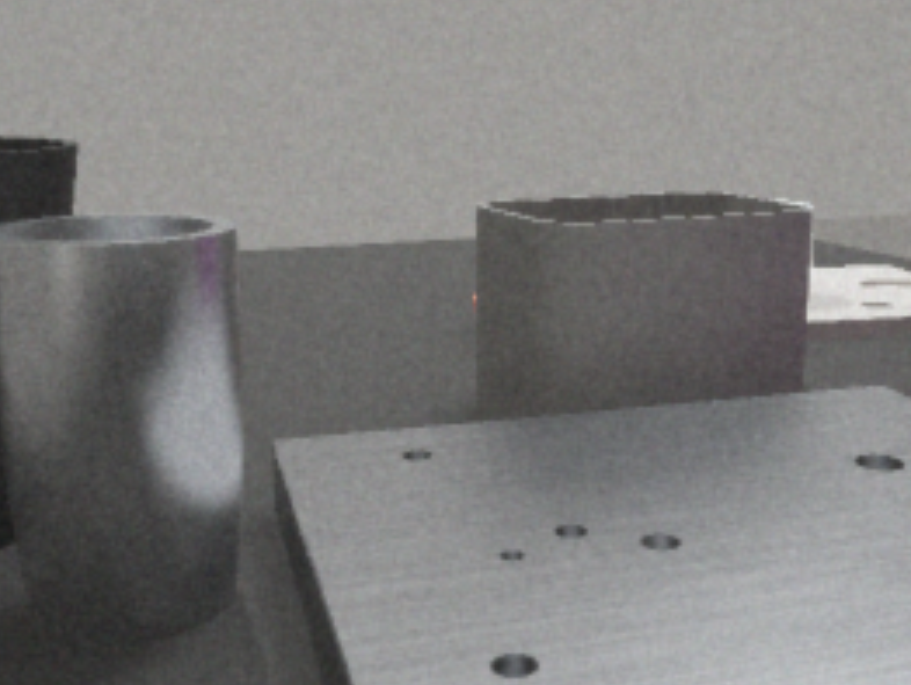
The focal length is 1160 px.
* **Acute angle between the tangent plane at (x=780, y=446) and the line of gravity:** 90 deg
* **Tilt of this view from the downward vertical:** 77 deg
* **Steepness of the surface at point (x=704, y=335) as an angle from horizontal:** 90 deg
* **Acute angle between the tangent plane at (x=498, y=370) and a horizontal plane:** 90 deg
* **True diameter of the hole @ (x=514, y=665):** 0.8 centimeters
